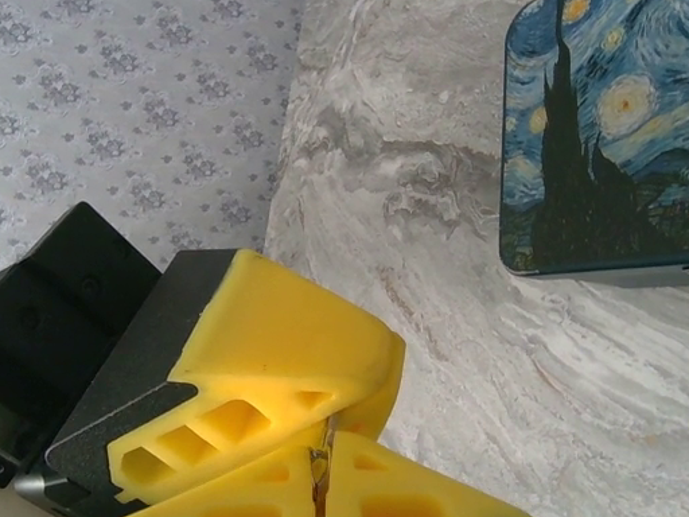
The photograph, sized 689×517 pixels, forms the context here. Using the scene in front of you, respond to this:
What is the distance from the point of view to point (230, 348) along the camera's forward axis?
0.095m

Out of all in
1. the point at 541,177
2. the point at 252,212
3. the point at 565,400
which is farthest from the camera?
the point at 252,212

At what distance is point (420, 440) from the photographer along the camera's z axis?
0.390m

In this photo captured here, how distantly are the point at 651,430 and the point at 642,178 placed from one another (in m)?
0.128

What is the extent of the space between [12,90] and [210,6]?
0.950ft

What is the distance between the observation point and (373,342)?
0.099m

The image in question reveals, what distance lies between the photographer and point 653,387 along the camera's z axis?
0.252 metres

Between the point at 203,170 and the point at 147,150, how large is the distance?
0.083 meters

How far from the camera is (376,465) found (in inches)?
3.16

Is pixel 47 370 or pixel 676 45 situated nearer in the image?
pixel 47 370

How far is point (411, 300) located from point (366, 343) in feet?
1.083

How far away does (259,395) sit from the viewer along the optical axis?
0.094 metres

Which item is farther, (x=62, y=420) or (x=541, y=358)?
(x=541, y=358)

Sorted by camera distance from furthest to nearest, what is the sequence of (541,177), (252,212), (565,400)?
(252,212) > (565,400) > (541,177)

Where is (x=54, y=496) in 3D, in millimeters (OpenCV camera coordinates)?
(-63, 52, 109)

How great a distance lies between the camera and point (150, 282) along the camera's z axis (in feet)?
0.499

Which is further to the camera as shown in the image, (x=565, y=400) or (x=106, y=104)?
(x=106, y=104)

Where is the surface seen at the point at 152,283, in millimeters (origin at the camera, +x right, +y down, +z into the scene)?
(-57, 7, 153)

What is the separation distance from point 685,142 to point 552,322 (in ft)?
0.479

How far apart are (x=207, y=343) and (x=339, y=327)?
0.025 m

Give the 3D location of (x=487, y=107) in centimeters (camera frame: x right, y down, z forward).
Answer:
(10.1, -10.7, 37.9)

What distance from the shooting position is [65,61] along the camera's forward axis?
0.660 metres

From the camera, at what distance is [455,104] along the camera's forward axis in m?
0.411
